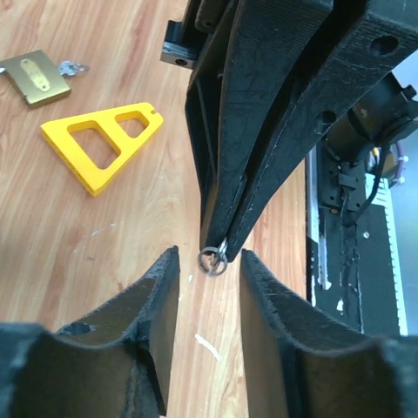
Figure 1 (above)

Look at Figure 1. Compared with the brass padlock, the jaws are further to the right in the image.
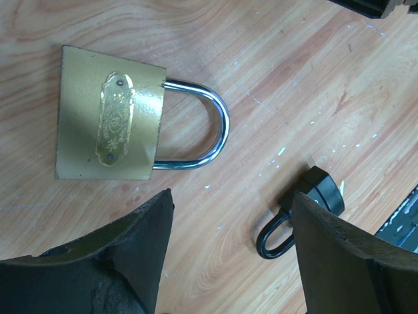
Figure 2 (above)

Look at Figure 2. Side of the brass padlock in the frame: left.
